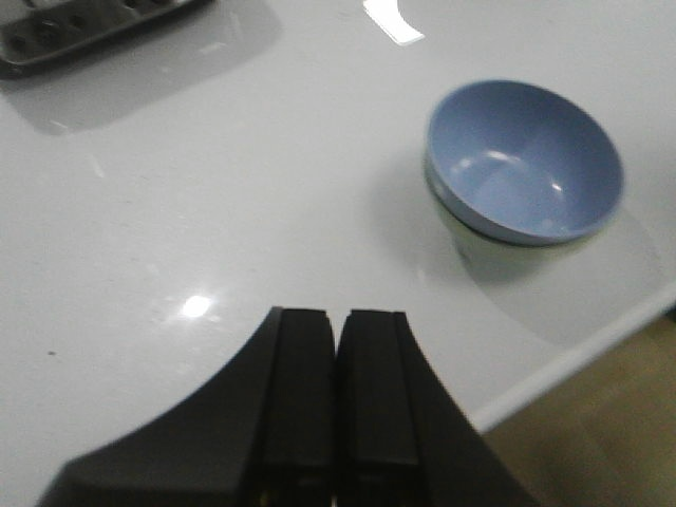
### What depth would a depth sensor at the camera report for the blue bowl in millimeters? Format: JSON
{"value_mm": 410}

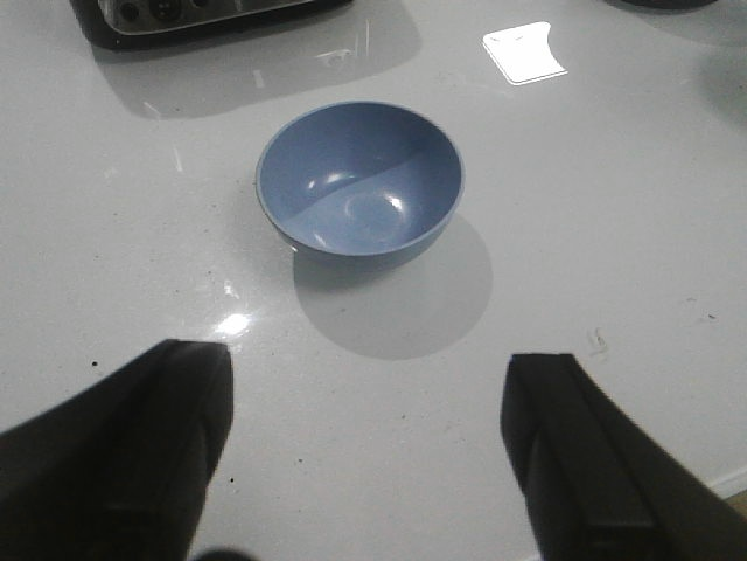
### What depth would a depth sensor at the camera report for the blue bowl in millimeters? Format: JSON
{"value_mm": 432}

